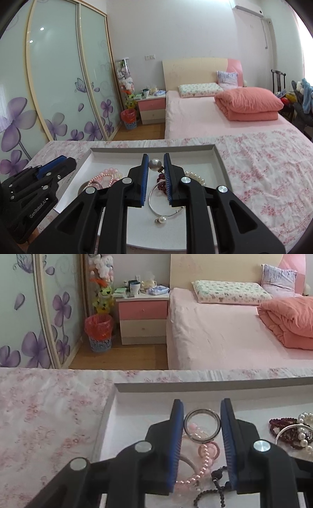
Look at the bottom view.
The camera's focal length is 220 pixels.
Input: Estimate, in the real 3D scene, the distance from the spot at x=138, y=473 to the white tray near x=273, y=385. Use feet. Roughly is fine.
Output: 1 foot
Input: Find the distance between the white tray near x=273, y=385 and the camera. Use feet. Roughly is fine.
Output: 1 foot
Input: How much farther away does the spot at x=133, y=339 sit than the spot at x=165, y=467?
a) 6 feet b) 12 feet
Output: a) 6 feet
Input: What is the distance between the camera and the spot at x=35, y=321?
a) 2 feet b) 11 feet c) 4 feet d) 7 feet
Output: c) 4 feet
